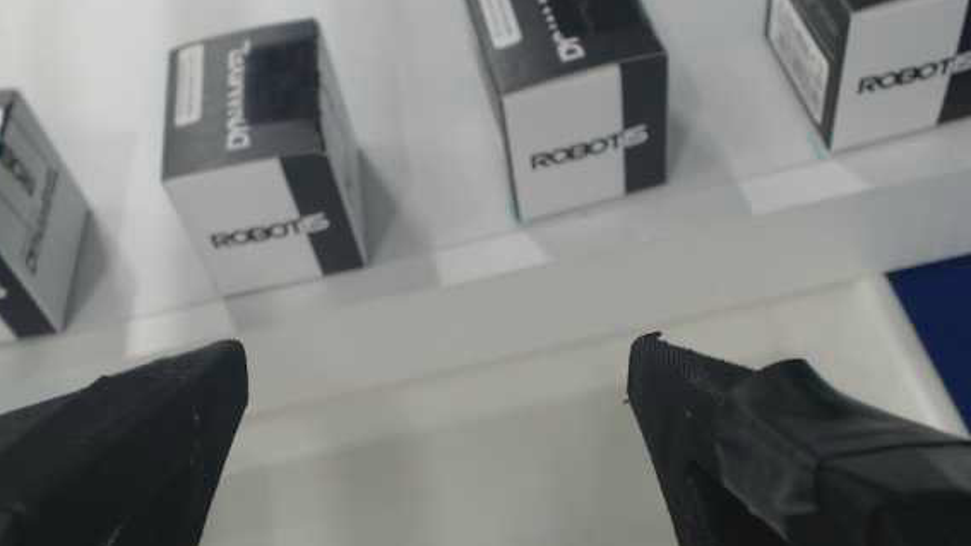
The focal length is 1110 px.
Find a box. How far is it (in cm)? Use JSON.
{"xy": [572, 57], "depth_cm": 31.2}
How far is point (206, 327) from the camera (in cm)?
35.1
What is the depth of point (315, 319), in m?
0.347
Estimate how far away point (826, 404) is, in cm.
11.5
